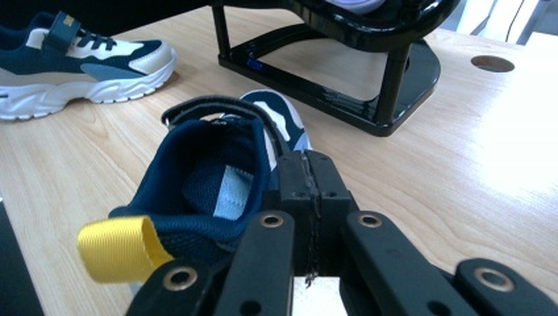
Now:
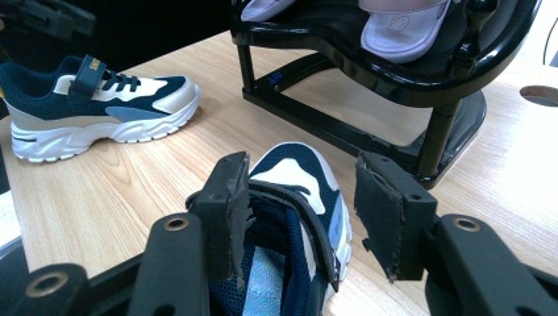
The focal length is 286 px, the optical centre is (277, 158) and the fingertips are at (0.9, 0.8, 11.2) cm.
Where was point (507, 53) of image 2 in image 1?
[445, 5]
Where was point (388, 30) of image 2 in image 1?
out of view
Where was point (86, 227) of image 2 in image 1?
[63, 173]
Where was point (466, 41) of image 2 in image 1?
out of view
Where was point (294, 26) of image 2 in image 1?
out of view
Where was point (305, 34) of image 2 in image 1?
out of view
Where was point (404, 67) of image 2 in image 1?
[363, 17]
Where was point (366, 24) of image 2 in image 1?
out of view
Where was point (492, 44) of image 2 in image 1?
out of view
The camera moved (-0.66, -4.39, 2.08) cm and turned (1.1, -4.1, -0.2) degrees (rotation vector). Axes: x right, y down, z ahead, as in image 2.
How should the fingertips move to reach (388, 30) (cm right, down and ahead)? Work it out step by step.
Same point in image 1: out of view, so can't triangulate
Depth by eye ≈ 21.5 cm
Right of the camera = (x - centre x) · depth / focal length = (388 - 277) · 21.5 / 286 = 8.3 cm
Down from the camera = (y - centre y) · depth / focal length = (30 - 158) · 21.5 / 286 = -9.6 cm
From the fingertips = (right, down, depth) - fingertips = (8.3, -9.6, 21.5) - (0.9, 0.8, 11.2) = (7.4, -10.4, 10.3) cm
Between the fingers? no
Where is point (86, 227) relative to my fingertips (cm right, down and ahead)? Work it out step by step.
Same point in image 1: (63, 173)
Lens distortion: small
Corrected for the turn = (63, 173) rotated by (-1.1, 4.1, 0.2) degrees = (93, 177)
Disparity in y = 177 - 227 = -50 px
Pixels from centre = 177 - 158 = 19 px
Depth = (focal length · move down - pixels from centre · move ahead) / disparity = (286 · (-4.39) - 19 · 2.08) / (-50) = (-1255.54 - 39.52) / (-50) = -1295.06 / (-50) = 25.9 cm
Right of the camera ≈ -17.5 cm
Down from the camera ≈ 6.3 cm
From the fingertips = (right, down, depth) - fingertips = (-17.5, 6.3, 25.9) - (0.9, 0.8, 11.2) = (-18.4, 5.5, 14.7) cm
Between the fingers? no
